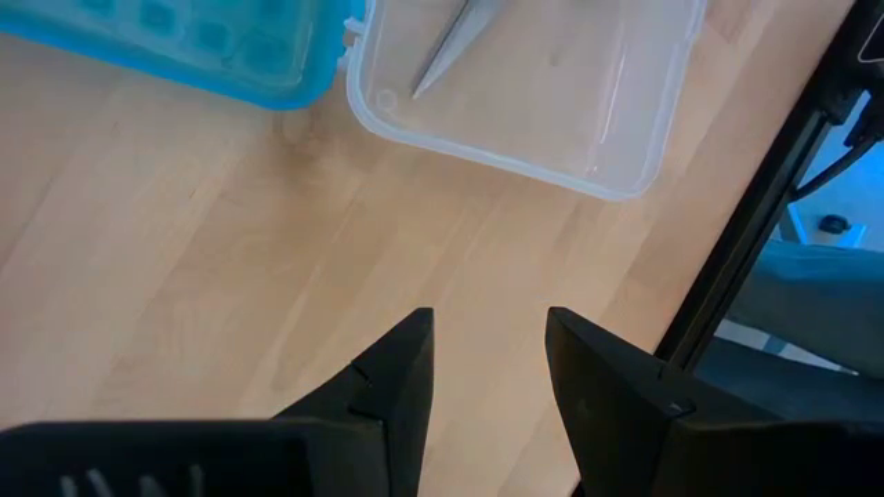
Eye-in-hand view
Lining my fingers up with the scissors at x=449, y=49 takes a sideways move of 0.9 cm left.
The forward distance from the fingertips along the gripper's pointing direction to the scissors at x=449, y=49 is 11.6 cm.
